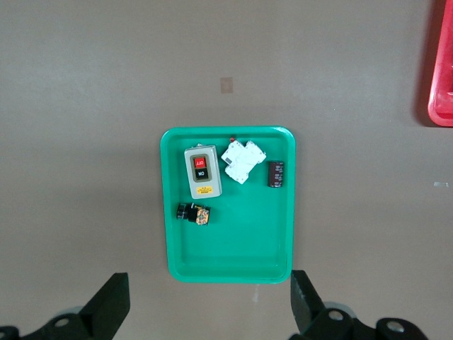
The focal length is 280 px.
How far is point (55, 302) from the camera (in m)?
0.657
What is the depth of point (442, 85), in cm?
50.6
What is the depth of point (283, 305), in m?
0.622
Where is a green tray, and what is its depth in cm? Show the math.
Pixel: (233, 256)
Opposite edges: (228, 127), (228, 282)
Size in pixels = 282 - 127 = 155 px
Physical size ≈ 33.1 cm
Depth = focal length · physical size / size in pixels = 280 · 33.1 / 155 = 59.8 cm
